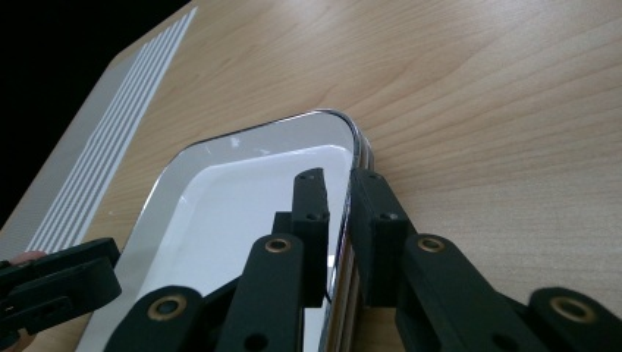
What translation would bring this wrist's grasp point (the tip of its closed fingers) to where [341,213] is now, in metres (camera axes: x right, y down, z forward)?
(0.004, 0.010, 0.026)

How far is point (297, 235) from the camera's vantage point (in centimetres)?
7.6

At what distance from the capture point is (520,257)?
0.105 metres

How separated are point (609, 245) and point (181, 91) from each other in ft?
1.209

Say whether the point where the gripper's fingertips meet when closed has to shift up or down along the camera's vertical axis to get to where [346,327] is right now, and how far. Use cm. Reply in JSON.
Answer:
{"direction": "down", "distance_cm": 3.7}

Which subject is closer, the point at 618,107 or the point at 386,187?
the point at 386,187

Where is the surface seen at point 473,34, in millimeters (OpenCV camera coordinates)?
(83, -72, 162)

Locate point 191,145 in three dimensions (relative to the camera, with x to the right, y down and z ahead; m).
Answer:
(-0.079, -0.020, 0.211)

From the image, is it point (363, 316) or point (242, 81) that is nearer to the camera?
point (363, 316)

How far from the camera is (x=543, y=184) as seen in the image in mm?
111

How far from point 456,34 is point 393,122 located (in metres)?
0.059

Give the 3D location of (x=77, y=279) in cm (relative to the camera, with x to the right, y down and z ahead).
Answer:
(-11.2, 5.0, 15.2)

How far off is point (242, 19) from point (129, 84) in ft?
0.828

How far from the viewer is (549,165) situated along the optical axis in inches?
4.45

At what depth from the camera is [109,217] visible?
0.299 m

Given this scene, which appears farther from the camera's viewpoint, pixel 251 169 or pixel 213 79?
pixel 213 79

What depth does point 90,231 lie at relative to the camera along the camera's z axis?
0.309m

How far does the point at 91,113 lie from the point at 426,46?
0.582m

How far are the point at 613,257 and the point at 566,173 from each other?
3.0 cm

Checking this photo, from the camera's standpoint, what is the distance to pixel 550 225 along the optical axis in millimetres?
104

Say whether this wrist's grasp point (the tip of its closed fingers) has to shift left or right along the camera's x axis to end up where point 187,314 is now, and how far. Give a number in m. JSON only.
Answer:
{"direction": "left", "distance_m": 0.029}

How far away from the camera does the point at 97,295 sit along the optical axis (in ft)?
0.520

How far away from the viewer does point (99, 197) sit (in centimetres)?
33.8

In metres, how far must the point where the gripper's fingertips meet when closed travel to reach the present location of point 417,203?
0.043

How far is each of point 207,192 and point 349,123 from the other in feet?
0.389

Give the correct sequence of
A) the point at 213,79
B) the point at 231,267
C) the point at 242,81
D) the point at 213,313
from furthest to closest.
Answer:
1. the point at 213,79
2. the point at 242,81
3. the point at 231,267
4. the point at 213,313

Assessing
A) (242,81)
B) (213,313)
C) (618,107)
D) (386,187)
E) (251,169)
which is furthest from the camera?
(242,81)
